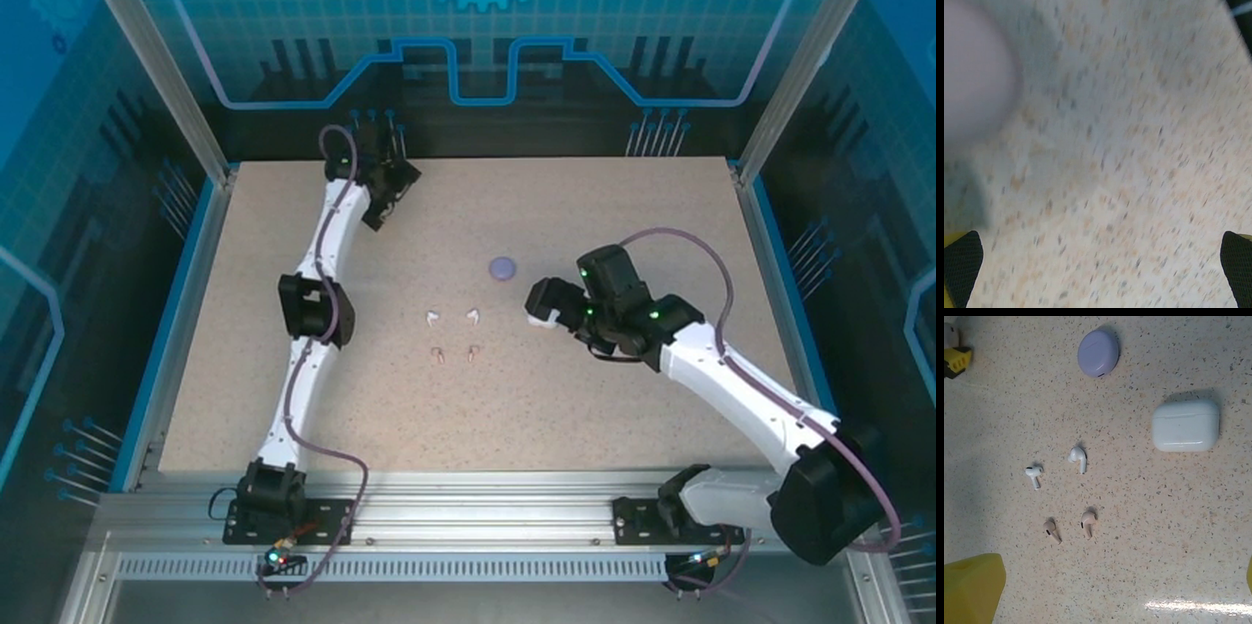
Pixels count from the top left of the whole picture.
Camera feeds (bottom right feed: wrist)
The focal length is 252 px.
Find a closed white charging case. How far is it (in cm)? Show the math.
Pixel: (1186, 426)
Edge pixels: (1152, 425), (1219, 425)
Span in the image = 1219 - 1152 = 67 px
Actual span ≈ 5.8 cm
Distance = focal length × actual span / span in the image = 252 × 5.8 / 67 = 21.8 cm
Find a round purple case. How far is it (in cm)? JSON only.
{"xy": [1099, 353], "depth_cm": 26.2}
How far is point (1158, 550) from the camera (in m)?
0.249
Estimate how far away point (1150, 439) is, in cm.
25.4
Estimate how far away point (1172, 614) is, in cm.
24.2
